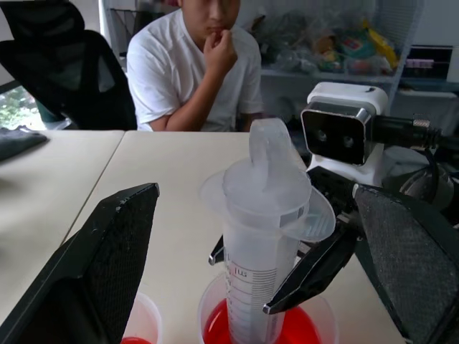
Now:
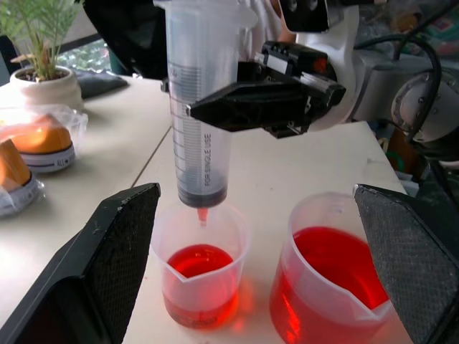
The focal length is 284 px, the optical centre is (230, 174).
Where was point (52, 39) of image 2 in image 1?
out of view
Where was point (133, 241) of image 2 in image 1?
on the gripper
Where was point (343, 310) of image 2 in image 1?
out of view
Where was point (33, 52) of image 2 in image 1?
out of view
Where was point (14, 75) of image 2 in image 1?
out of view
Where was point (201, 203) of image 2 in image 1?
hidden
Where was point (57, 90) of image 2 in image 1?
out of view
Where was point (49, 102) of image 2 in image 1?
out of view
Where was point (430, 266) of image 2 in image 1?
on the gripper
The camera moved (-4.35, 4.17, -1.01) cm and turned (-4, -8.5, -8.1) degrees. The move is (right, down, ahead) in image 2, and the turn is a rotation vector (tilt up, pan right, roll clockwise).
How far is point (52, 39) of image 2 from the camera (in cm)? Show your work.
In image 1: out of view, so can't triangulate
Depth by eye ~ 42.8 cm
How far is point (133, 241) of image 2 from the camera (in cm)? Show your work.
In image 1: it moves with the camera, so can't triangulate
Depth by eye ~ 7.7 cm
